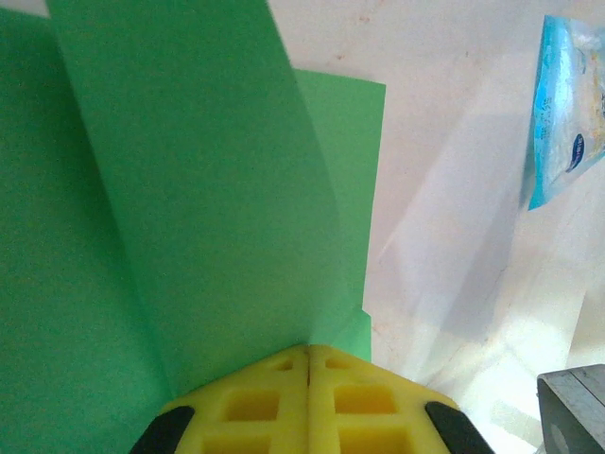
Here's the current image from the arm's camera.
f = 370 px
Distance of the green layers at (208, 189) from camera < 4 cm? No
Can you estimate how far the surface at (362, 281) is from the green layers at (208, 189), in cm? Roughly 5.9 cm.
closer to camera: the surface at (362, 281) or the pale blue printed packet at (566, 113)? The surface at (362, 281) is nearer.
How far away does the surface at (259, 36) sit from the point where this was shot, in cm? It's 6.5 cm away.
